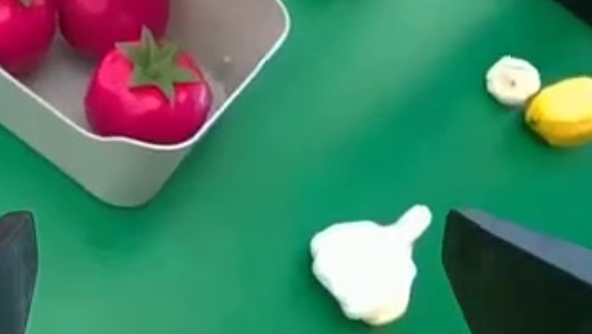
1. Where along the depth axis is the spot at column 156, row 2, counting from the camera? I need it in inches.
13.6in
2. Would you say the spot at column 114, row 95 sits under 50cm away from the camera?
Yes
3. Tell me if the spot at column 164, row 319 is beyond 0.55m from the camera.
No
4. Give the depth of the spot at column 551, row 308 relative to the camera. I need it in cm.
8.8cm
